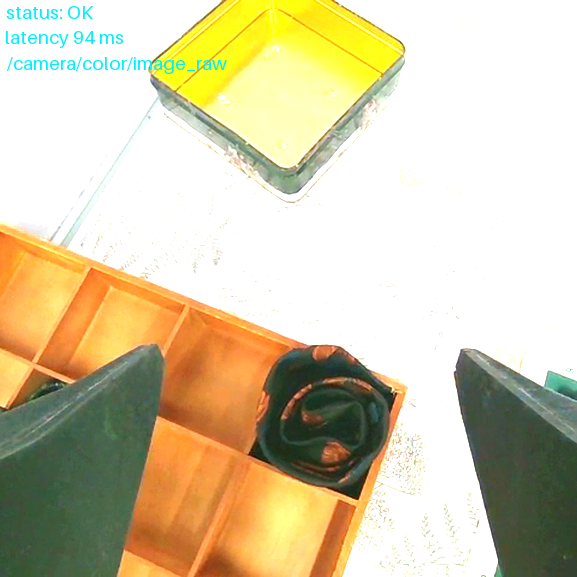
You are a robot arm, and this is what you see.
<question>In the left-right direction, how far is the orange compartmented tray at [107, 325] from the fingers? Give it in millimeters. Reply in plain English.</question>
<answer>Laterally, the orange compartmented tray at [107, 325] lies away from the gripper tips by 172 millimeters left.</answer>
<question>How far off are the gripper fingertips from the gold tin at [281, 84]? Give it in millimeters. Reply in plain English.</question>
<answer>The straight-line distance between the gripper tips and the gold tin at [281, 84] is 425 millimeters.</answer>
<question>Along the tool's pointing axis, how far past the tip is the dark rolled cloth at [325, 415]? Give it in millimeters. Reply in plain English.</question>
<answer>The forward offset of the dark rolled cloth at [325, 415] from the gripper's fingertips along the tool axis is 83 millimeters.</answer>
